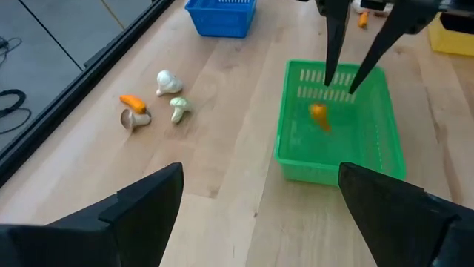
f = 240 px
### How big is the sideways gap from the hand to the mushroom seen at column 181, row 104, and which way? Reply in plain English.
Laterally, the mushroom seen at column 181, row 104 lies away from the gripper tips by 0.086 m to the left.

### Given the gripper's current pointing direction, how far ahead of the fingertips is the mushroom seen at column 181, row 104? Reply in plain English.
The remaining forward travel before the fingers are even with the mushroom seen at column 181, row 104 is 0.213 m.

